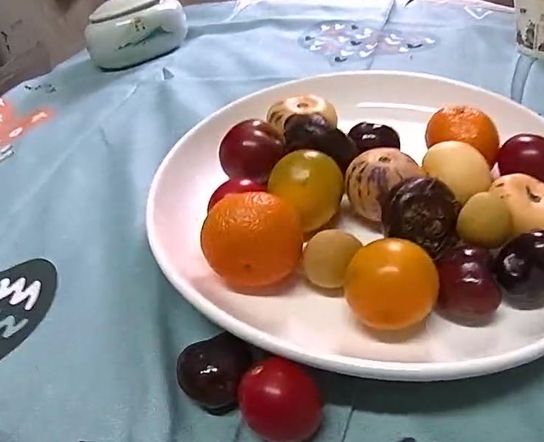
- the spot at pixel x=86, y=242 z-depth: 11 inches
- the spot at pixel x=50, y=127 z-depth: 17 inches
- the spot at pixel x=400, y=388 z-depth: 7 inches
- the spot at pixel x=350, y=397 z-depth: 7 inches
